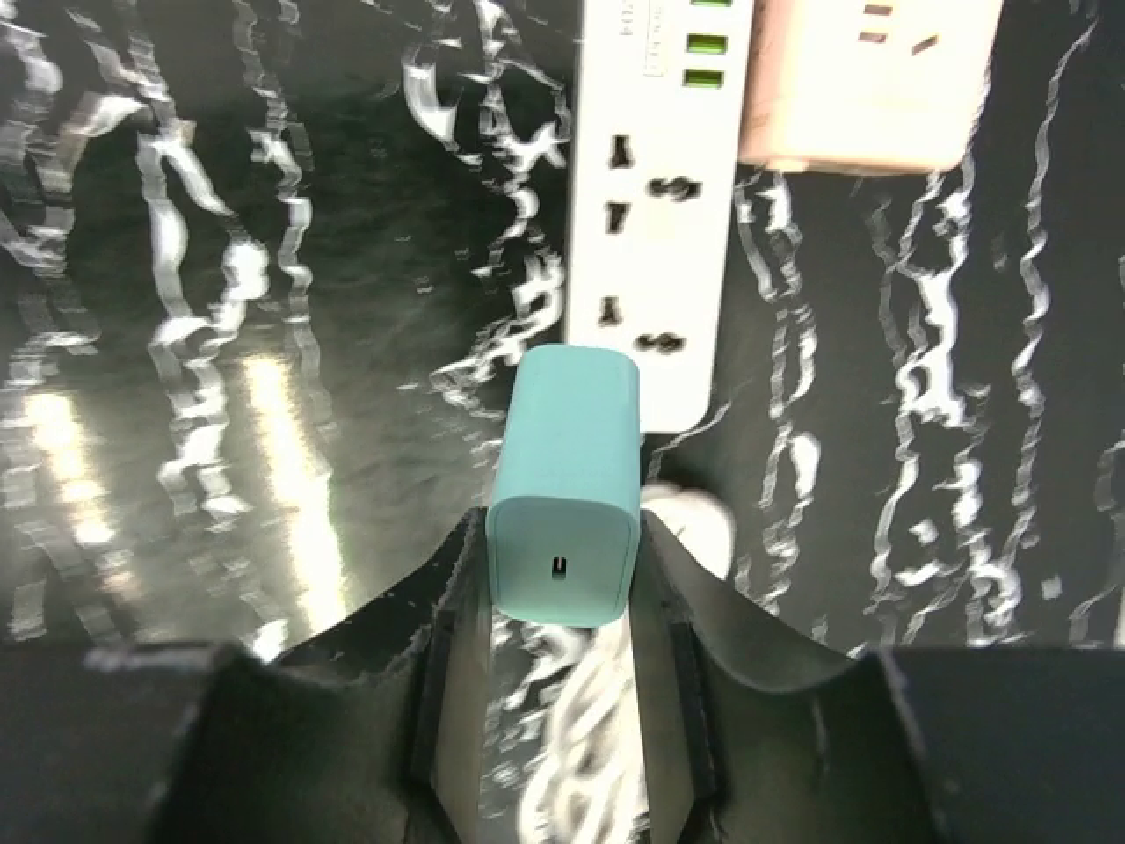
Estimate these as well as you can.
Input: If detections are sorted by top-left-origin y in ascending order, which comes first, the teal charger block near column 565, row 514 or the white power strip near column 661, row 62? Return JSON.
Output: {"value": "the white power strip"}
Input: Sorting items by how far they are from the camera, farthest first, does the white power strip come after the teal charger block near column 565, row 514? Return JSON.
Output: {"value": "no"}
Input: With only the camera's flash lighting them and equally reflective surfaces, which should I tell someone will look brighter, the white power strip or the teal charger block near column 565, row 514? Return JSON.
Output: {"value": "the teal charger block"}
